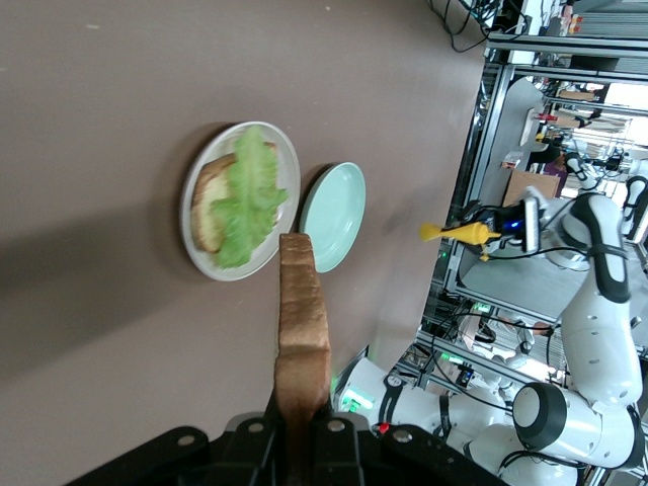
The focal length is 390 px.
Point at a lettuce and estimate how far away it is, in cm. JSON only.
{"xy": [248, 213], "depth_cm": 47.5}
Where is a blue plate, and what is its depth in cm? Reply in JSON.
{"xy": [334, 207], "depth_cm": 73.2}
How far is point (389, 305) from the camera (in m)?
1.264
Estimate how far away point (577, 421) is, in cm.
73.8
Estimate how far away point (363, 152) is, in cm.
78.5
